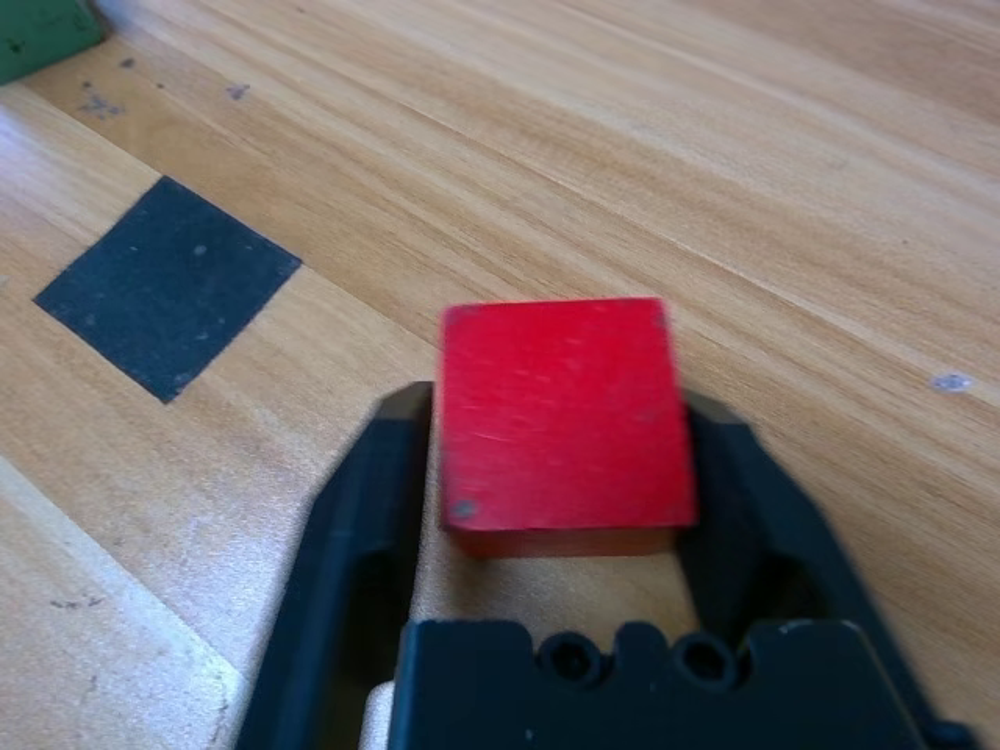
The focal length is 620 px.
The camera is 13.0cm above the tabletop.
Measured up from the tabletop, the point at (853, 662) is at 6.1cm.
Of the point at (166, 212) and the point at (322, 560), the point at (322, 560) is higher.
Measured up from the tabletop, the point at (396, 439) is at 3.8cm.
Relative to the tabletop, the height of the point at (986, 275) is 0.0cm.
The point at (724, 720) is 6.7cm above the tabletop.
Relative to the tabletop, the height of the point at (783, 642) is 6.1cm.
